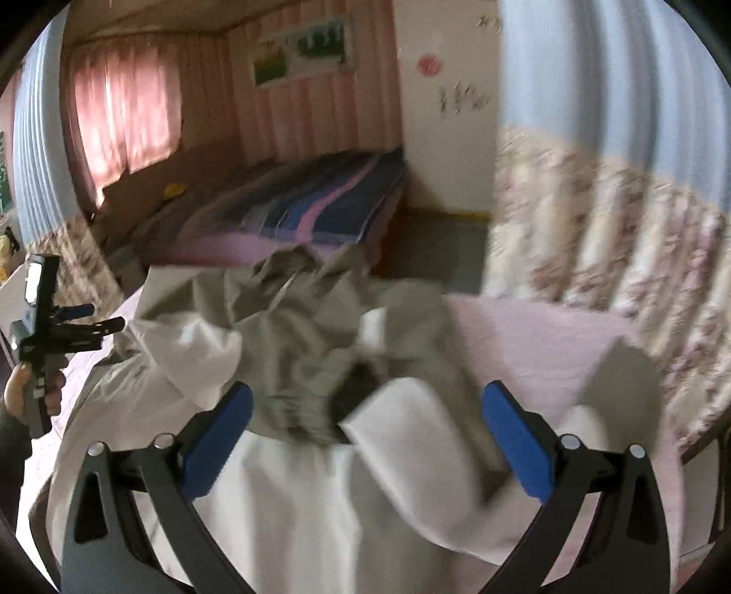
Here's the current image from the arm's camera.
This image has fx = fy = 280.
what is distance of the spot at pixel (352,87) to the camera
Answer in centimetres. 233.8 centimetres
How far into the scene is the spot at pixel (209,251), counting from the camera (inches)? 60.2 inches
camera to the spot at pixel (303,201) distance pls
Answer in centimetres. 143.9 centimetres
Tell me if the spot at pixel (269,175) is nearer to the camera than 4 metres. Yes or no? yes
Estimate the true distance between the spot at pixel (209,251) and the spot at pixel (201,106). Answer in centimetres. 232.7 centimetres
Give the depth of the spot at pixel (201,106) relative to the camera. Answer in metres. 2.275 metres
